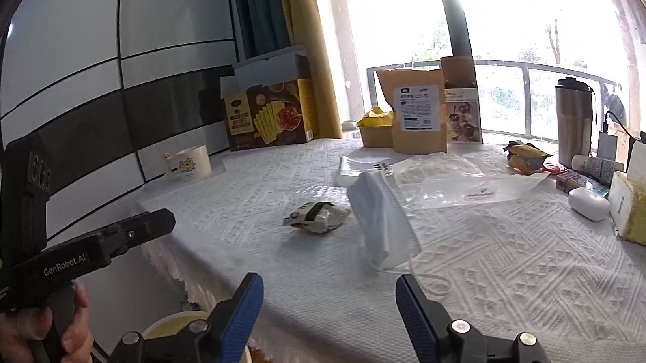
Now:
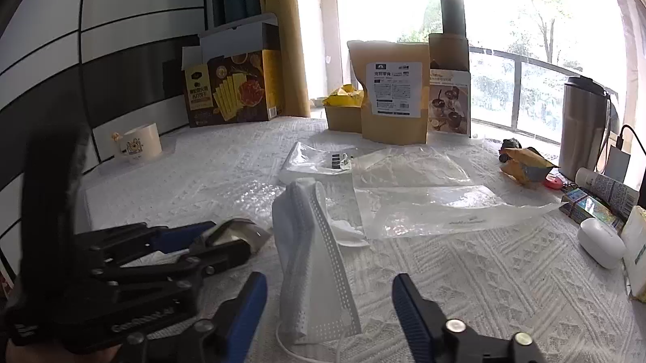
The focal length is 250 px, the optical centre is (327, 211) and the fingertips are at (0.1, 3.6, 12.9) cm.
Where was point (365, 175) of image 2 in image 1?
[403, 175]
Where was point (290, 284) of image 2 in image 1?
[372, 230]
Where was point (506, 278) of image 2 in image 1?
[512, 228]
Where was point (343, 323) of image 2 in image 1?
[410, 249]
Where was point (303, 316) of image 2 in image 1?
[386, 243]
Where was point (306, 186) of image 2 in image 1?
[374, 172]
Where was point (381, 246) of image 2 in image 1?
[423, 216]
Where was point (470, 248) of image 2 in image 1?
[485, 213]
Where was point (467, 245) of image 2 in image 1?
[483, 212]
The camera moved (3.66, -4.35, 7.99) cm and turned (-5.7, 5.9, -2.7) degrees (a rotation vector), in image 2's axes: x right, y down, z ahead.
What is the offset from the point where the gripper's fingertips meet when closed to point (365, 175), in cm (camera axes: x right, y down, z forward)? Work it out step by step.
In image 1: (403, 175)
Lens distortion: small
Without the rotation = (403, 175) rotated by (5.7, -5.9, 2.7) degrees = (379, 153)
Disparity in y = 153 - 175 = -22 px
Pixels from centre = 153 - 211 = -58 px
Depth = (focal length × move down - pixels from centre × move ahead) / disparity = (250 × (-4.35) - (-58) × 7.99) / (-22) = (-1087.5 - (-463.42)) / (-22) = -624.08 / (-22) = 28.4 cm
Right of the camera = (x - centre x) × depth / focal length = (365 - 327) × 28.4 / 250 = 4.3 cm
Down from the camera = (y - centre y) × depth / focal length = (175 - 211) × 28.4 / 250 = -4.1 cm
From the fingertips = (right, down, depth) - fingertips = (4.3, -4.1, 28.4) - (0.1, 3.6, 12.9) = (4.2, -7.7, 15.5) cm
Between the fingers? no
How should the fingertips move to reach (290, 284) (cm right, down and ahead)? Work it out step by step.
In image 1: (372, 230)
Lens distortion: small
Without the rotation = (372, 230) rotated by (5.7, -5.9, 2.7) degrees = (345, 206)
Disparity in y = 206 - 284 = -78 px
Pixels from centre = 206 - 211 = -5 px
Depth = (focal length × move down - pixels from centre × move ahead) / disparity = (250 × (-4.35) - (-5) × 7.99) / (-78) = (-1087.5 - (-39.95)) / (-78) = -1047.55 / (-78) = 13.4 cm
Right of the camera ≈ -2.1 cm
Down from the camera ≈ 4.2 cm
From the fingertips = (right, down, depth) - fingertips = (-2.1, 4.2, 13.4) - (0.1, 3.6, 12.9) = (-2.2, 0.6, 0.5) cm
Between the fingers? maybe
